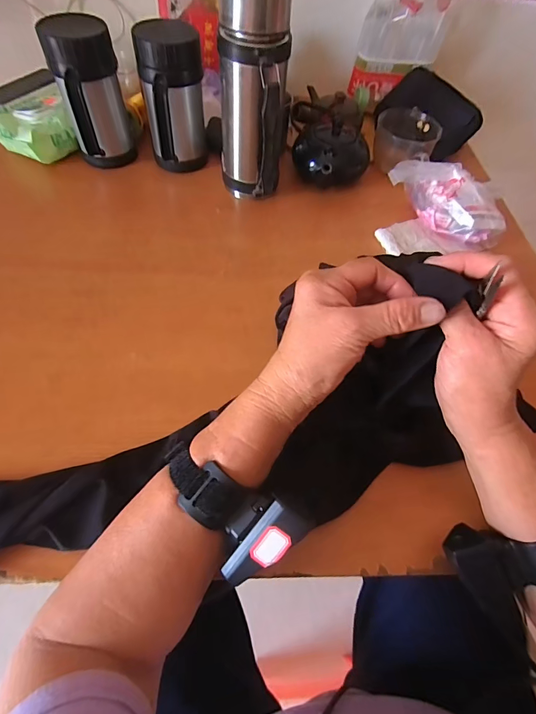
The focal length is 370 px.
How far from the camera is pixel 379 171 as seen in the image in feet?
2.036

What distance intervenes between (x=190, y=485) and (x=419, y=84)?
0.816m

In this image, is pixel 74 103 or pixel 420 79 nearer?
pixel 74 103

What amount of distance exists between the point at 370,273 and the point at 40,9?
2.774 ft

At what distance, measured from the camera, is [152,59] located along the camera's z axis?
1.581 feet

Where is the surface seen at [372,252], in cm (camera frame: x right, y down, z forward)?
(15.0, -15.2, 52.7)

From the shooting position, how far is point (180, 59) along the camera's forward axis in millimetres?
487

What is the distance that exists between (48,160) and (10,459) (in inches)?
18.51

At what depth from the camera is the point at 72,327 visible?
0.424m

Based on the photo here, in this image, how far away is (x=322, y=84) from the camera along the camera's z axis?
30.49 inches

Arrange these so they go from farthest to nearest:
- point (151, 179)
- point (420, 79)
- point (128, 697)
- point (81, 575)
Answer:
point (420, 79), point (151, 179), point (81, 575), point (128, 697)

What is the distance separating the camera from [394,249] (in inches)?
20.35

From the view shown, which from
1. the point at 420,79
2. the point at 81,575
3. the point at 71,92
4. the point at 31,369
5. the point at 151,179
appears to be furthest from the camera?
the point at 420,79

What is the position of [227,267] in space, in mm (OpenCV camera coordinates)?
(-55, -122, 498)

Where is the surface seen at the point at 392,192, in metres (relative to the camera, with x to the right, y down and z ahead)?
(0.201, -0.266, 0.590)

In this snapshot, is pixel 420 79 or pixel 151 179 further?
pixel 420 79

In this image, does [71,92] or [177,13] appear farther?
[177,13]

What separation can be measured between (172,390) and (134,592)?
19.6 cm

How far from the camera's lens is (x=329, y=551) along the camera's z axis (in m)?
0.319

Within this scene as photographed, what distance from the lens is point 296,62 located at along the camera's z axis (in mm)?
754

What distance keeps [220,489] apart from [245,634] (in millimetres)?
332

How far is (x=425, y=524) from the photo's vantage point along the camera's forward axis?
1.078 feet

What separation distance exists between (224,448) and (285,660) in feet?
3.050
